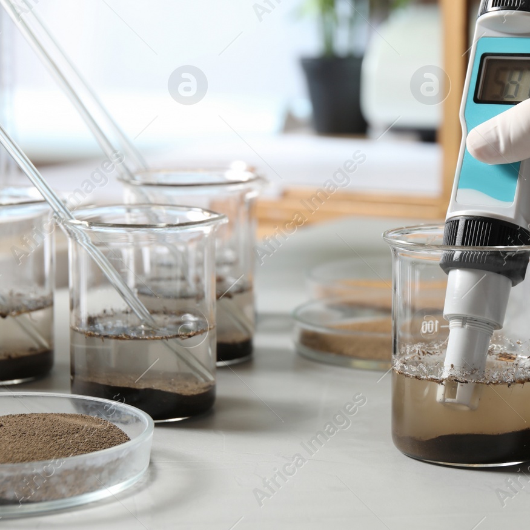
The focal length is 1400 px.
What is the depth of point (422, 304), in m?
0.47
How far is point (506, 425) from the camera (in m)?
0.45
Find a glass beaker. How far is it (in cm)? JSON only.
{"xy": [503, 374], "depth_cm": 45.7}
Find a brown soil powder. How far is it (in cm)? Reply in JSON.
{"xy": [3, 439], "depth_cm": 44.5}
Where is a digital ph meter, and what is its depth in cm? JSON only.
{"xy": [498, 190], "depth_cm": 47.2}
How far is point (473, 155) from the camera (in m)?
0.48
